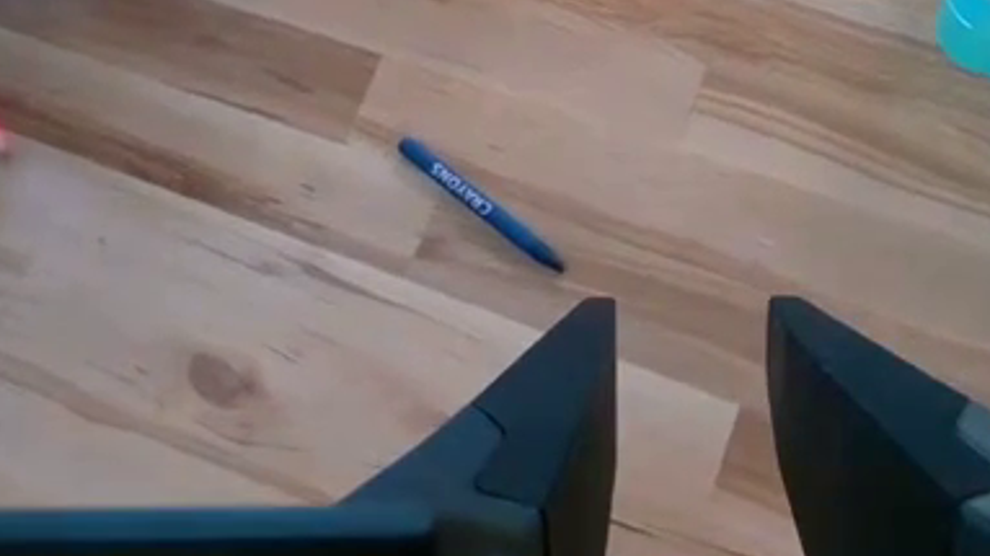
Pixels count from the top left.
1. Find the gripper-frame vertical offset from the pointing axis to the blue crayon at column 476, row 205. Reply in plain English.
For the arm to point straight at the blue crayon at column 476, row 205, its up/down shift in the tool frame is 2.8 inches down.
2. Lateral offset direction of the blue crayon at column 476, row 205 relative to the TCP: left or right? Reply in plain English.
Aligning the TCP with the blue crayon at column 476, row 205 requires a shift to the left.
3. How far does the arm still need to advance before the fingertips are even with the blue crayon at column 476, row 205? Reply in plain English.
Measured along the approach axis, the fingertips are short of the blue crayon at column 476, row 205 by 8.8 inches.
